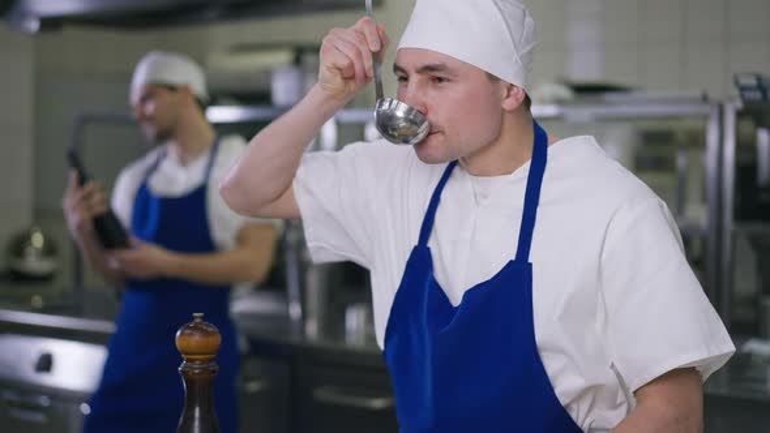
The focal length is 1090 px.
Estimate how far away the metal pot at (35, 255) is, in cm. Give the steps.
Edge pixels: (34, 223), (34, 281)
Real size ≈ 25.0 cm
Apparent size = 281 − 223 = 58 px
Depth = focal length × real size / apparent size = 1090 × 25.0 / 58 = 469.8 cm
